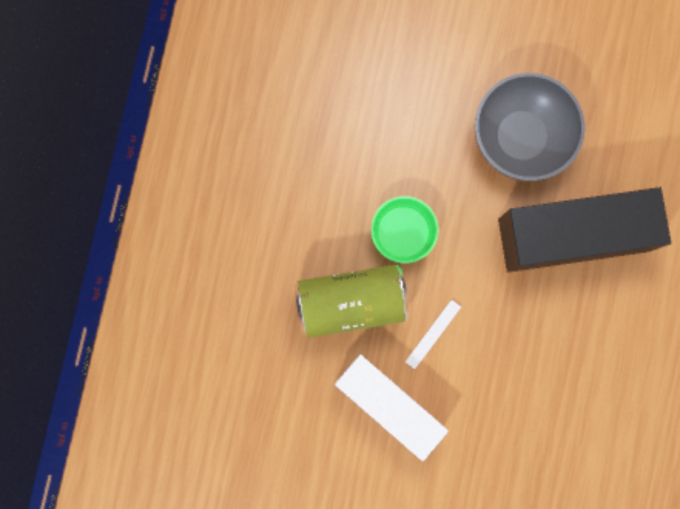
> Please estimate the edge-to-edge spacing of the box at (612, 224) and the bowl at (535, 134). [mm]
32 millimeters
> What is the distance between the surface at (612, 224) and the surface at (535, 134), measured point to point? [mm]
150 millimeters
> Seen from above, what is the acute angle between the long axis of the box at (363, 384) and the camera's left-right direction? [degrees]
41°
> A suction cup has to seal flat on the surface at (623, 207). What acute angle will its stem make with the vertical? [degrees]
0°
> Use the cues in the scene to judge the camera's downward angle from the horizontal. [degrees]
82°
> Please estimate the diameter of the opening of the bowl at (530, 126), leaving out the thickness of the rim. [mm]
118 millimeters
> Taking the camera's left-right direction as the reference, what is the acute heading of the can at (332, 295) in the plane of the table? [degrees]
10°
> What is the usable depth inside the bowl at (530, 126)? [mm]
36 millimeters
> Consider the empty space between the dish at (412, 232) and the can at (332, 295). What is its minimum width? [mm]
6 millimeters
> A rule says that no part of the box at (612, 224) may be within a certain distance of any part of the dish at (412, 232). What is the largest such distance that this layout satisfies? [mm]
75 millimeters
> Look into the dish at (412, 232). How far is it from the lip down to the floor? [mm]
18 millimeters
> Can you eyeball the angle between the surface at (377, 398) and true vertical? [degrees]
90°
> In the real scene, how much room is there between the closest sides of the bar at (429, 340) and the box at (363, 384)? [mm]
29 millimeters
